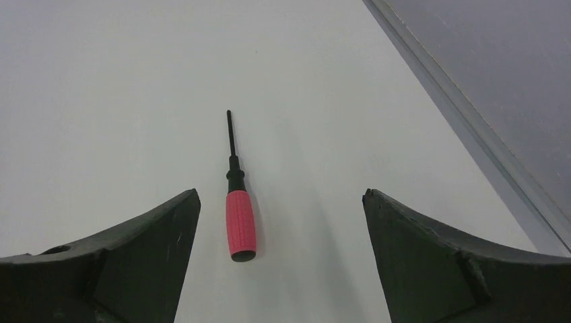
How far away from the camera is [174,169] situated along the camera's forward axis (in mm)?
271

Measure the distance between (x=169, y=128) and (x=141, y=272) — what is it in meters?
0.230

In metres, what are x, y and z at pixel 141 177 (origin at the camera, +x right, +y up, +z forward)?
(-0.132, -0.014, 0.267)

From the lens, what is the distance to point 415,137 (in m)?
0.286

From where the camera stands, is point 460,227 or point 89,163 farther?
point 89,163

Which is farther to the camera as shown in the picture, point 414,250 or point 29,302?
point 414,250

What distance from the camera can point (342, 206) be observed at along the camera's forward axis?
0.816 feet

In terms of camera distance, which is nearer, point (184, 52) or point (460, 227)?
point (460, 227)

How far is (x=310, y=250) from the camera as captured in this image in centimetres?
23.0

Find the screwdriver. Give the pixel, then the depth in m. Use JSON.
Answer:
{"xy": [240, 208], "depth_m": 0.229}

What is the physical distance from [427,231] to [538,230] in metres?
0.242

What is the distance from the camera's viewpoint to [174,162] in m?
0.276

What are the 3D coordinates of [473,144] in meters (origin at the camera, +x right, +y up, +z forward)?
(0.196, 0.019, 0.300)

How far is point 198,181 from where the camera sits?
26.4 centimetres

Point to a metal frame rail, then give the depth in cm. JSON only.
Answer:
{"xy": [471, 122], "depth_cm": 31.9}

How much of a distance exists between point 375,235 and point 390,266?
0.021 m

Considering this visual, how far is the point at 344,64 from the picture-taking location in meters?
0.345

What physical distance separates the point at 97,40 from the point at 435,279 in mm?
456

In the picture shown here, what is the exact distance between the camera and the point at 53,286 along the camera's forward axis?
0.057 meters
